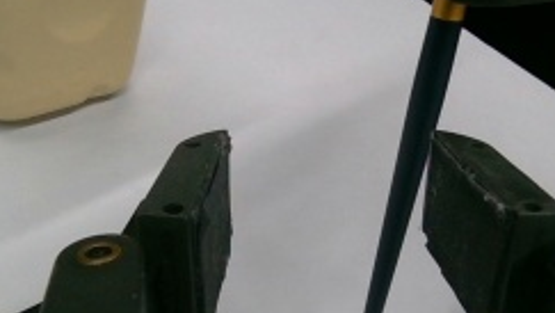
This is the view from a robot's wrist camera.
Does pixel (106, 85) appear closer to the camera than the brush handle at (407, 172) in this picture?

No

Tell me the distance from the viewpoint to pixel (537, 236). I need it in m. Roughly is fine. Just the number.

0.07

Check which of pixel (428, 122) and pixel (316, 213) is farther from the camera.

pixel (316, 213)

